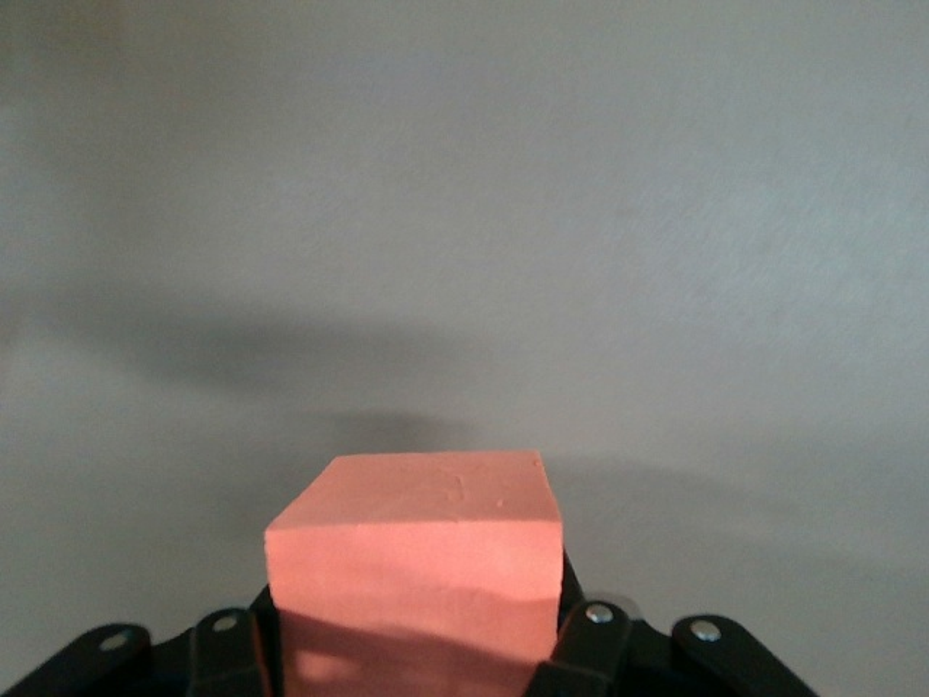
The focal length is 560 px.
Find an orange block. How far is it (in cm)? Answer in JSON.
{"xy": [414, 565], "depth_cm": 10.9}
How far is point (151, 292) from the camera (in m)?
0.263
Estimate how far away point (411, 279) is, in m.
0.248
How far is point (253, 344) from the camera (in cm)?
26.0
